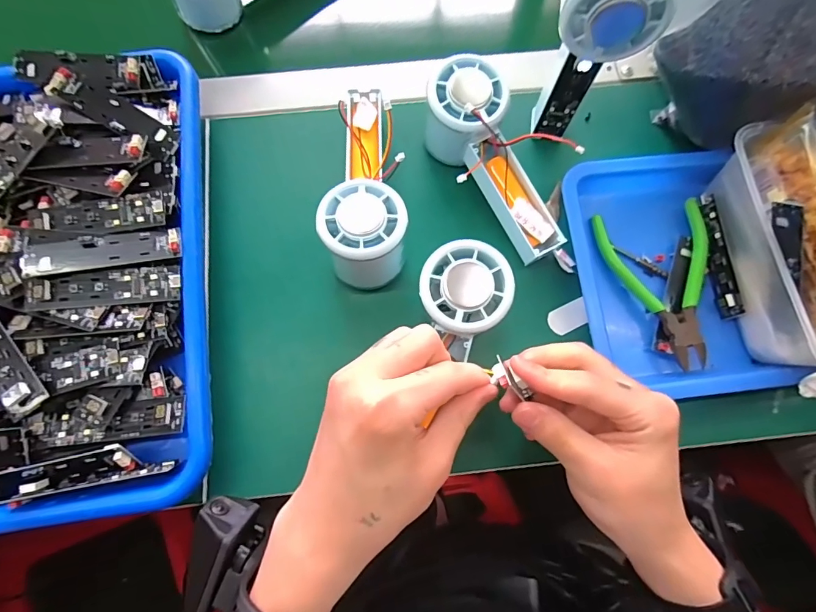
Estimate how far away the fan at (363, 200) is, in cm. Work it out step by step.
Edge pixels: (362, 92), (361, 290)
Real span across the line of sight ~ 14.2 cm
Span in pixels = sqrt((362 - 361)**2 + (290 - 92)**2) = 198 px
Focal length ~ 430 px
Distance = focal length * real span / span in pixels = 430 * 14.2 / 198 = 30.8 cm
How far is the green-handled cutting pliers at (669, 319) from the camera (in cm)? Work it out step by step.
Edge pixels: (593, 216), (703, 367)
Real span across the line of sight ~ 13.3 cm
Span in pixels = sqrt((703 - 593)**2 + (367 - 216)**2) = 187 px
Distance = focal length * real span / span in pixels = 430 * 13.3 / 187 = 30.6 cm
